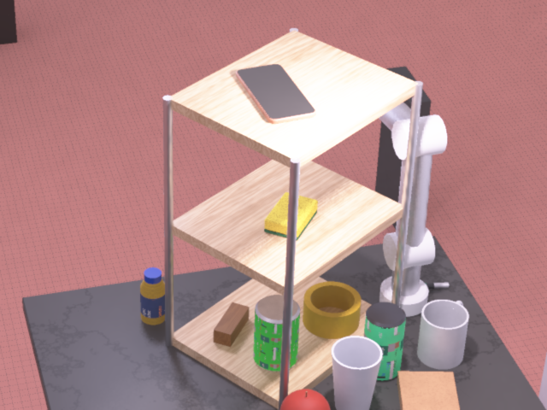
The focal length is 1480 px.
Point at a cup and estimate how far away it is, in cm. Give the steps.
Location: (355, 371)
Edge pixels: (333, 372), (377, 372)
Span in the image = 377 − 333 = 44 px
Real span ≈ 6.9 cm
Depth = focal length × real span ÷ span in the image = 1480 × 6.9 ÷ 44 = 232.1 cm
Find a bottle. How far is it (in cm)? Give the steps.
Location: (152, 297)
Edge pixels: (152, 267), (152, 324)
Span in the image = 324 − 267 = 57 px
Real span ≈ 10.3 cm
Depth = focal length × real span ÷ span in the image = 1480 × 10.3 ÷ 57 = 267.4 cm
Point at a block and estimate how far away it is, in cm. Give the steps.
Location: (231, 325)
Edge pixels: (221, 317), (240, 330)
Span in the image = √((240 − 221)² + (330 − 317)²) = 23 px
Real span ≈ 3.9 cm
Depth = focal length × real span ÷ span in the image = 1480 × 3.9 ÷ 23 = 251.0 cm
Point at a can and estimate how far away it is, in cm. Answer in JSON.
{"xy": [273, 332], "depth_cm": 239.6}
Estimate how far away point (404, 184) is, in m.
2.413
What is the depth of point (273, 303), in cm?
242.0
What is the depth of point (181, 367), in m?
2.476
